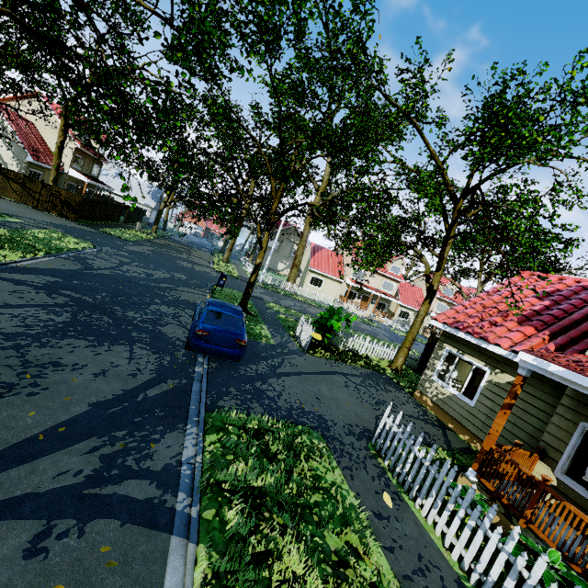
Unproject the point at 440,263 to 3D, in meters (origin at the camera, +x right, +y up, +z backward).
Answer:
(7.08, 1.49, -14.20)

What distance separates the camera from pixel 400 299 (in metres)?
43.4

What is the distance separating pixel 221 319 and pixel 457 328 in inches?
354

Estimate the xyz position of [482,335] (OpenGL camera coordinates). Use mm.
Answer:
(6301, -1395, -9812)

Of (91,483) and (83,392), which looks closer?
(91,483)

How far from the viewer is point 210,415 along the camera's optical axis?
6285mm

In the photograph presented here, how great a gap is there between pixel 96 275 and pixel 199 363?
7.74m

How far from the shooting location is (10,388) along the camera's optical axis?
16.1 feet

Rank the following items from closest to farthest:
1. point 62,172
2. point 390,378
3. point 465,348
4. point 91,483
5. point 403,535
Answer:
point 91,483 < point 403,535 < point 465,348 < point 390,378 < point 62,172

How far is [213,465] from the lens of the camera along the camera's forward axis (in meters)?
4.99

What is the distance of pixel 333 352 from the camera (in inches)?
555

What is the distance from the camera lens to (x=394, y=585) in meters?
4.00

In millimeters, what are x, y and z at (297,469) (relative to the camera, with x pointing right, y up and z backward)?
(58, -3179, -5340)

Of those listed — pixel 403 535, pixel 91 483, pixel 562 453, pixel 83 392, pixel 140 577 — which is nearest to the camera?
pixel 140 577

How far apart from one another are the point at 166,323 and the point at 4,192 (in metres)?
23.9

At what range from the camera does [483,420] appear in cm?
943

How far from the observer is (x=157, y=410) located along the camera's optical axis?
5801mm

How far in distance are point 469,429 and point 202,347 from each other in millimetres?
9042

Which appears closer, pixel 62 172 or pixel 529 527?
pixel 529 527

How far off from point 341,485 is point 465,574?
2170mm

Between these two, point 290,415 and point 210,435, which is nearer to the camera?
point 210,435

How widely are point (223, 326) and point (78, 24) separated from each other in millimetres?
9652

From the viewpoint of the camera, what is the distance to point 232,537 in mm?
3914
